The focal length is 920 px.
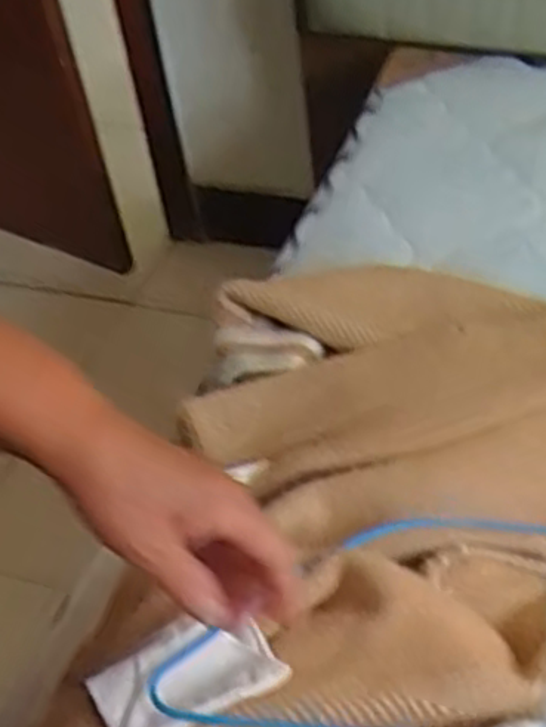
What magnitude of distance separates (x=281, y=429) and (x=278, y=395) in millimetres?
44

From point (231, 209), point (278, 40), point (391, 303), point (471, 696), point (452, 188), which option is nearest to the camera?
point (471, 696)

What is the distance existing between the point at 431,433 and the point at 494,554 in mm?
117

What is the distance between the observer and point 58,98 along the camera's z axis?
4.660 ft

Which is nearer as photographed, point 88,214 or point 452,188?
point 452,188

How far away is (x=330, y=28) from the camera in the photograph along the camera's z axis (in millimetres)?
1334

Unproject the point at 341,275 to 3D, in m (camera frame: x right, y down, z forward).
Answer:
(0.067, -0.084, 0.898)

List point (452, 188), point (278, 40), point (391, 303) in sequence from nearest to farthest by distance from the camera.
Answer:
point (391, 303) → point (452, 188) → point (278, 40)

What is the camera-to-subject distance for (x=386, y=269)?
2.960 ft

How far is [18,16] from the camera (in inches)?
53.32

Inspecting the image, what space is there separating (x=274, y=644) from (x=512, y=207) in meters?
0.621

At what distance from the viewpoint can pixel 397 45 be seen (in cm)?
124.1

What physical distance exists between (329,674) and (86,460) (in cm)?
26.4

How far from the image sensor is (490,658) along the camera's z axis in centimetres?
57.4

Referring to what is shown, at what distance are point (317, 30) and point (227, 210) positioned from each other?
0.394 meters

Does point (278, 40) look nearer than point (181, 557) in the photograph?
No

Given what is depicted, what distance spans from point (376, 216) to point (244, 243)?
0.710 meters

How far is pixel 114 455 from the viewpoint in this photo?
0.390 meters

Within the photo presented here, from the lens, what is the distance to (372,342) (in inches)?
32.80

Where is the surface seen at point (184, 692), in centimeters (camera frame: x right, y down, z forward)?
(-5.2, 19.4, 54.0)

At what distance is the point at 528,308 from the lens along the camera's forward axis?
2.735 feet

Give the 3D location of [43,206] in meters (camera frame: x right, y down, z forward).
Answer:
(-0.336, -0.231, 1.459)

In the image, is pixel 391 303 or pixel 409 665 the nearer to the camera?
pixel 409 665
